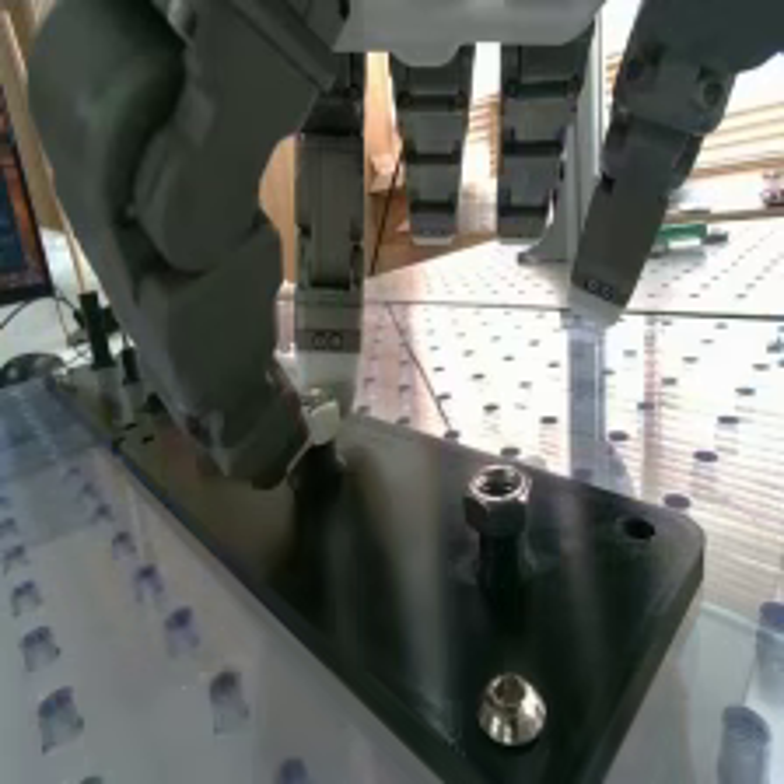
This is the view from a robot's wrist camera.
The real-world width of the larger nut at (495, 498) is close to 1.1 centimeters.
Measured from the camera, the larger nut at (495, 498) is 9.0 centimeters away.
